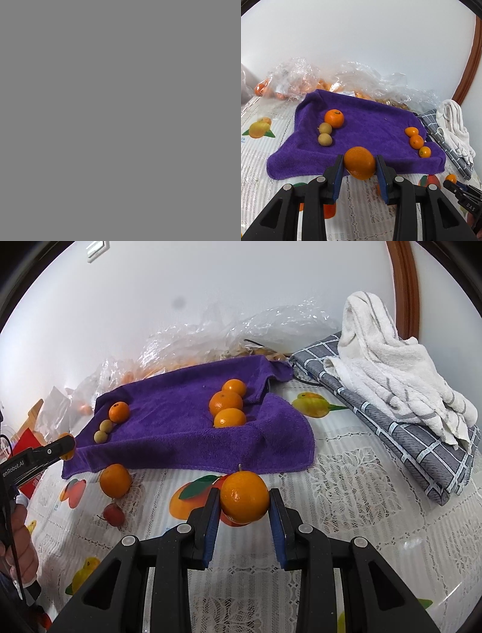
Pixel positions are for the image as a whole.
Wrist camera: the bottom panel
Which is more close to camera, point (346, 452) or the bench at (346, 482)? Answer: bench at (346, 482)
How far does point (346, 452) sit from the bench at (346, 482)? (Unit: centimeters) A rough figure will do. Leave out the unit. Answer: 4
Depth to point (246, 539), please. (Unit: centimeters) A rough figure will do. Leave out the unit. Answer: 13
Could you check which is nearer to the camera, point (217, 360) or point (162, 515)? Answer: point (162, 515)
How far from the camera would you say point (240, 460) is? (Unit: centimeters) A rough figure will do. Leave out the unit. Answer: 16
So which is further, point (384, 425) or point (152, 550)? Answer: point (384, 425)
